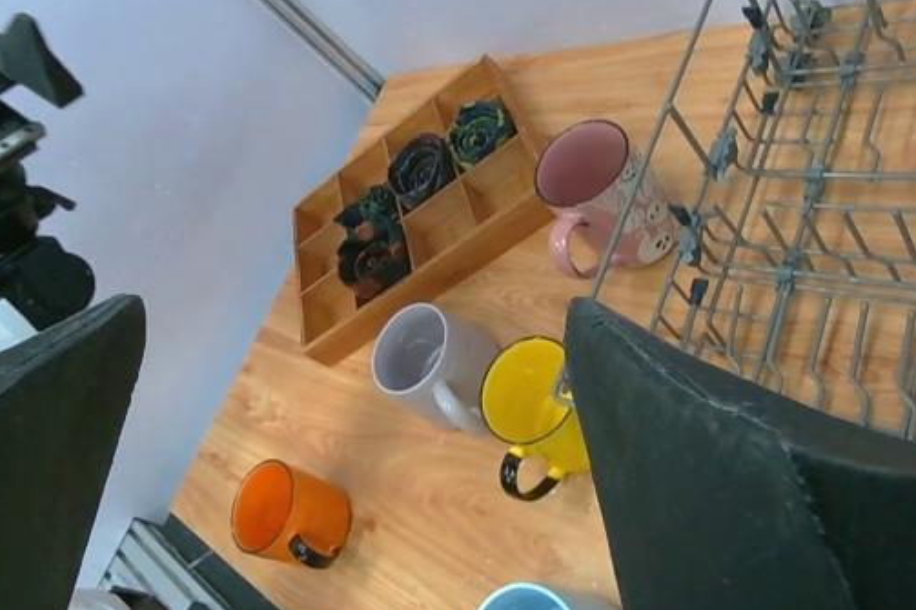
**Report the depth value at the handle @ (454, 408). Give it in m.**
It's 0.603 m away.

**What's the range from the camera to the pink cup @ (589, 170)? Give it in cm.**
It's roughly 59.6 cm from the lens.

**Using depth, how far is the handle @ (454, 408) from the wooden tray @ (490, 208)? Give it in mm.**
Best guess: 271 mm.

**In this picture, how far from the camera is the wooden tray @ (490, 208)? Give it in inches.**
Somewhere near 31.5 in.

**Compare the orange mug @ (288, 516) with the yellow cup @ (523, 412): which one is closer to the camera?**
Looks like the yellow cup.

